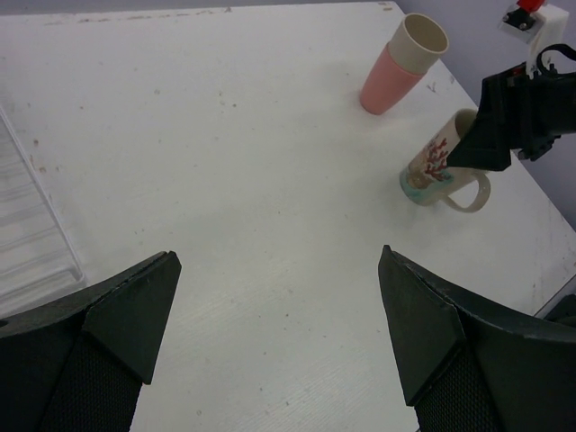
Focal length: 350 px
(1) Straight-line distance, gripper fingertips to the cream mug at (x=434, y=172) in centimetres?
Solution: about 41.9 centimetres
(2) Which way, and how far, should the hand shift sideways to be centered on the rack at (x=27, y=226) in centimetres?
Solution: left 26.5 centimetres
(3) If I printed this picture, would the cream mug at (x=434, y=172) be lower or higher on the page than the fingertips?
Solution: higher
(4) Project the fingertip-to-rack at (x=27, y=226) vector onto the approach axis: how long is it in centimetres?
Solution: about 15.4 centimetres
